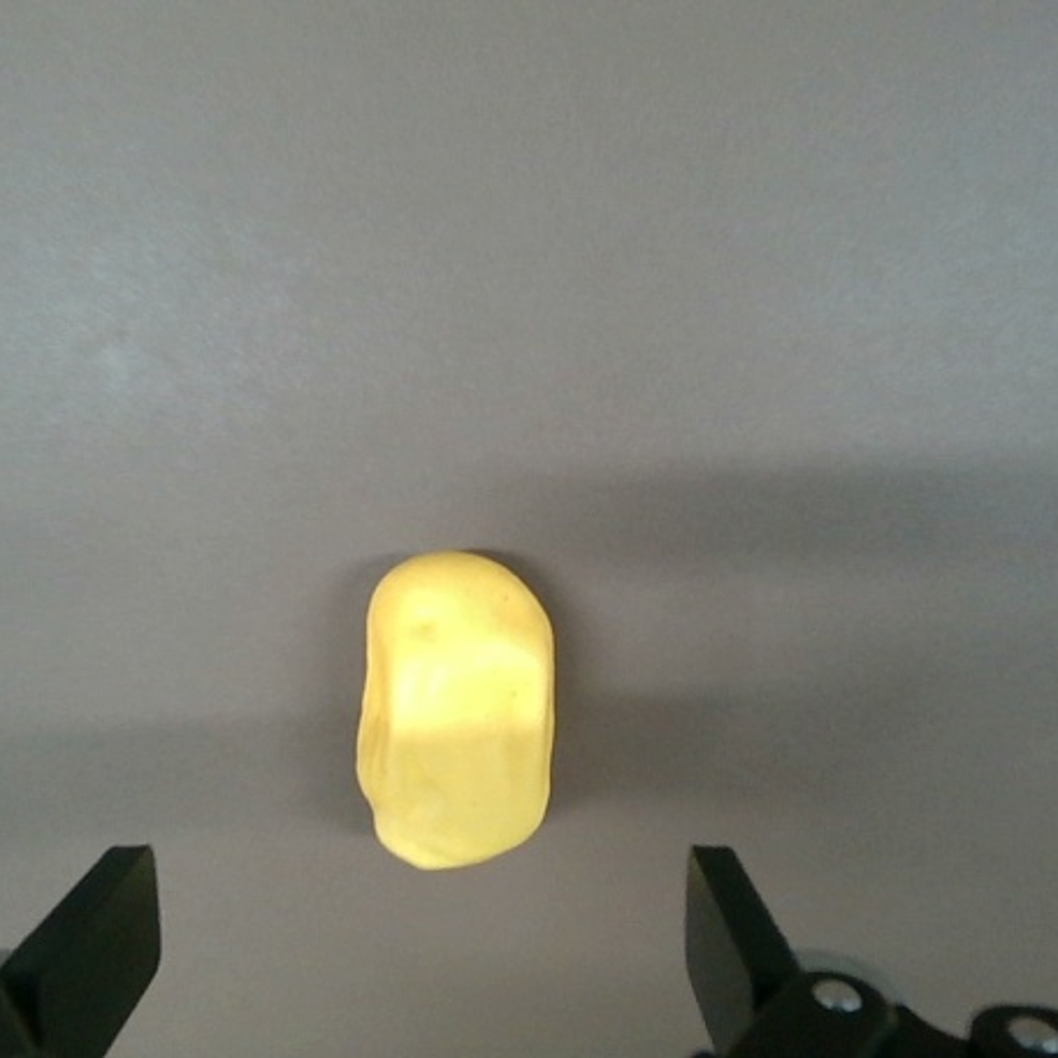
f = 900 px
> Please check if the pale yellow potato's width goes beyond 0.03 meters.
yes
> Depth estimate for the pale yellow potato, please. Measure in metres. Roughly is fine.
It's 0.23 meters away.
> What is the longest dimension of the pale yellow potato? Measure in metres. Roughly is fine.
I make the pale yellow potato about 0.08 meters.
